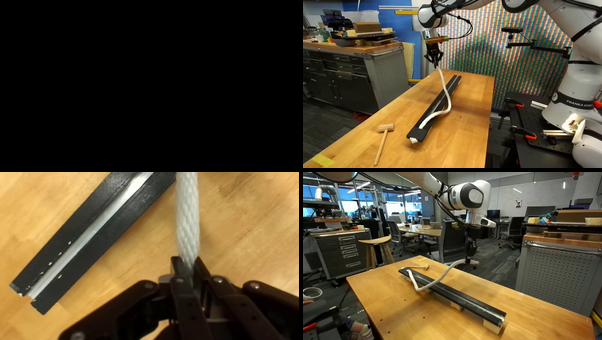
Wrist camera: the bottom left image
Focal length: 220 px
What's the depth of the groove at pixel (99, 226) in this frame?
29.8 cm

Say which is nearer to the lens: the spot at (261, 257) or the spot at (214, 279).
the spot at (214, 279)

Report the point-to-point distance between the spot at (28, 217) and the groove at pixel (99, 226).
15.0 cm

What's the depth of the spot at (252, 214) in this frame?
33.2 cm

